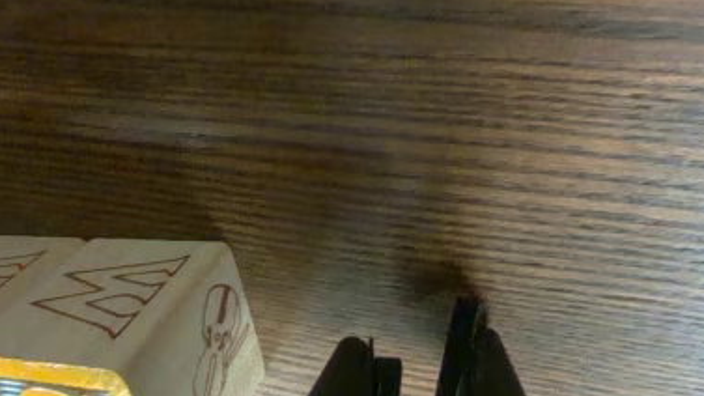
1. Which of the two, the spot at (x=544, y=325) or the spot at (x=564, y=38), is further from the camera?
The spot at (x=544, y=325)
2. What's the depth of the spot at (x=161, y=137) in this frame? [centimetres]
9.9 cm
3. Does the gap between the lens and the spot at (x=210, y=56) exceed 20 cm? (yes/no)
No
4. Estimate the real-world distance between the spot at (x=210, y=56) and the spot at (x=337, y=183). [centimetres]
2.7 cm
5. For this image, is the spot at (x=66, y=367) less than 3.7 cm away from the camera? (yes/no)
No
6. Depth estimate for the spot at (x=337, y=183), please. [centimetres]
9.3 cm
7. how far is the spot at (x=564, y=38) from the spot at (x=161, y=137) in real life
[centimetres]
6.4 cm
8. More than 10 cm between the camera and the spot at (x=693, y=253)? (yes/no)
No
